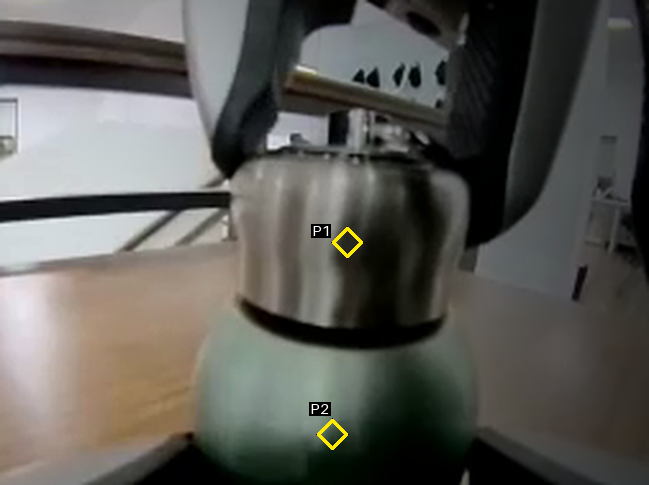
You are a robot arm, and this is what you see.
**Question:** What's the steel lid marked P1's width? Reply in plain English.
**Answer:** From the image, the width of the steel lid marked P1 is estimated at 43 millimetres.

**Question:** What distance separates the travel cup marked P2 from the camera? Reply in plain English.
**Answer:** From the viewpoint of this photo, the travel cup marked P2 is 65 millimetres away.

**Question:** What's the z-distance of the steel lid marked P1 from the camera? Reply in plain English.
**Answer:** In this image, the depth of the steel lid marked P1 is roughly 65 millimetres.

